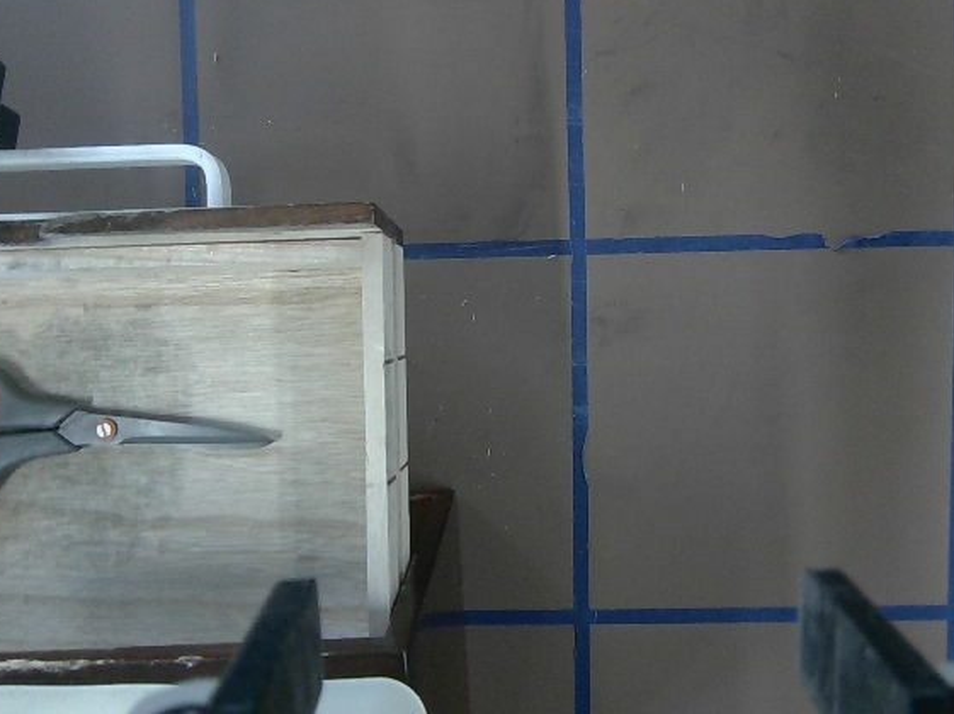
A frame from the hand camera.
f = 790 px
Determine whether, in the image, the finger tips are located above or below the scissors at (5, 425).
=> The finger tips appear below the scissors at (5, 425) in the image.
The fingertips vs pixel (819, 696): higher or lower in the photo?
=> The fingertips are higher in the photo.
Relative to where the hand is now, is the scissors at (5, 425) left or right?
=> Looks like left.
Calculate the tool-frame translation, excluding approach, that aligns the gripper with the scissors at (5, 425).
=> You'd move 25.2 cm left and 2.2 cm down.
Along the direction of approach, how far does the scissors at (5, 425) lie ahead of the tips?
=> 21.8 cm forward.
